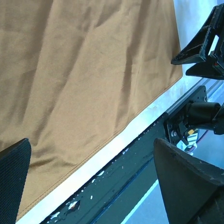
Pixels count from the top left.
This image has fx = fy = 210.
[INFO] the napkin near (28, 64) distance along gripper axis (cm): 11.9
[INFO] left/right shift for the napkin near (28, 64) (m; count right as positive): -0.072
